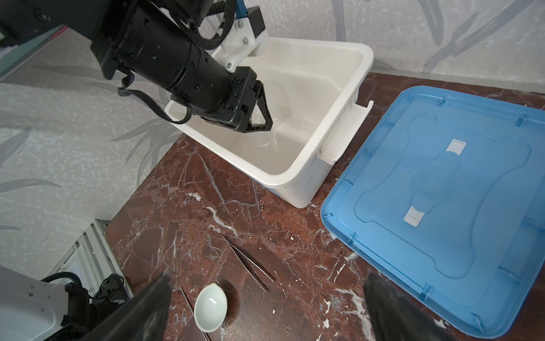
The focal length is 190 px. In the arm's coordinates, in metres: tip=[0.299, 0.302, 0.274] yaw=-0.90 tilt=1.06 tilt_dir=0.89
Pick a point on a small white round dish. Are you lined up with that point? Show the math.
Small white round dish: pixel (210, 307)
Spot straight below the gripper: (324, 292)
Offset right in the picture: about -0.201 m
Offset up in the picture: about -0.018 m
Picture right, in the arm's axes = (cos(yaw), sin(yaw)) = (cos(-0.90), sin(-0.90)) = (0.622, -0.783)
Picture up, in the arm's axes = (-sin(yaw), cos(yaw)) = (0.783, 0.622)
Move = offset right * picture right + offset up * picture up = -0.201 * (0.622, -0.783) + (-0.018) * (0.783, 0.622) = (-0.139, 0.146) m
Goal = tip + move = (0.299, 0.302) + (-0.139, 0.146) = (0.160, 0.448) m
Length of the move = sqrt((-0.139)^2 + 0.146^2) = 0.202 m
Lined up (within 0.02 m)? 0.202 >= 0.02, so no
